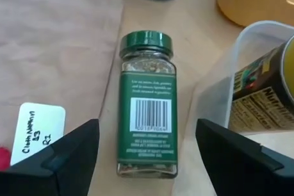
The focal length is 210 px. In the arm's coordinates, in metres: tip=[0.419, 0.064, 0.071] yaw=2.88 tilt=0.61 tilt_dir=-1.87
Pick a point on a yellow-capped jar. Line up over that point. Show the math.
Yellow-capped jar: at (291, 80)
Spot straight below the gripper: (145, 132)
Gap right in the image: about 0.058 m
Gap up in the image: about 0.018 m
Image right, in the arm's axes = (cos(yaw), sin(yaw)) = (cos(2.88), sin(2.88)) = (-0.966, 0.259)
Image up, in the arm's axes = (-sin(yaw), cos(yaw)) = (-0.259, -0.966)
Move = gap right * image right + gap up * image up = 0.058 * (-0.966, 0.259) + 0.018 * (-0.259, -0.966) = (-0.061, -0.002) m
New position = tip + move = (0.419, 0.064) + (-0.061, -0.002) = (0.358, 0.062) m
Distance to move = sqrt((-0.061)^2 + (-0.002)^2) = 0.061 m
Lined up to begin with (within 0.02 m)? 0.061 >= 0.02, so no
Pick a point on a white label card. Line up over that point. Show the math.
White label card: at (39, 132)
Spot straight below the gripper: (145, 132)
Gap right in the image: about -0.082 m
Gap up in the image: about 0.001 m
Image right, in the arm's axes = (cos(yaw), sin(yaw)) = (cos(2.88), sin(2.88)) = (-0.966, 0.259)
Image up, in the arm's axes = (-sin(yaw), cos(yaw)) = (-0.259, -0.966)
Move = gap right * image right + gap up * image up = -0.082 * (-0.966, 0.259) + 0.001 * (-0.259, -0.966) = (0.079, -0.022) m
New position = tip + move = (0.419, 0.064) + (0.079, -0.022) = (0.498, 0.042) m
Distance to move = sqrt(0.079^2 + (-0.022)^2) = 0.082 m
Lined up to begin with (within 0.02 m)? 0.082 >= 0.02, so no
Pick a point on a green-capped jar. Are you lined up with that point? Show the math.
Green-capped jar: at (146, 106)
Spot straight below the gripper: (145, 132)
Gap right in the image: about 0.001 m
Gap up in the image: about 0.018 m
Image right, in the arm's axes = (cos(yaw), sin(yaw)) = (cos(2.88), sin(2.88)) = (-0.966, 0.259)
Image up, in the arm's axes = (-sin(yaw), cos(yaw)) = (-0.259, -0.966)
Move = gap right * image right + gap up * image up = 0.001 * (-0.966, 0.259) + 0.018 * (-0.259, -0.966) = (-0.006, -0.017) m
New position = tip + move = (0.419, 0.064) + (-0.006, -0.017) = (0.413, 0.047) m
Distance to move = sqrt((-0.006)^2 + (-0.017)^2) = 0.018 m
Lined up (within 0.02 m)? 0.018 < 0.02, so yes
